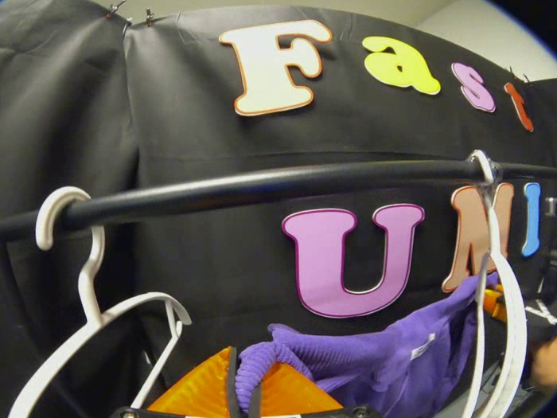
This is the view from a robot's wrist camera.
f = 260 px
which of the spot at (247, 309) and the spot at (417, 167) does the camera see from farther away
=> the spot at (247, 309)
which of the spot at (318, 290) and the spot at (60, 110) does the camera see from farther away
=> the spot at (318, 290)
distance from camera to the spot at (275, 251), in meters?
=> approximately 0.489m
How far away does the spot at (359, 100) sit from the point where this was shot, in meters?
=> approximately 0.513m
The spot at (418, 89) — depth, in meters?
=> approximately 0.526m
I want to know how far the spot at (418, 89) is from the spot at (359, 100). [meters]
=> approximately 0.203m
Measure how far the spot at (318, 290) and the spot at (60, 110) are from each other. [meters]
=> approximately 0.618m
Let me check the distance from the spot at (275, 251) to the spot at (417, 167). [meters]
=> approximately 0.384m
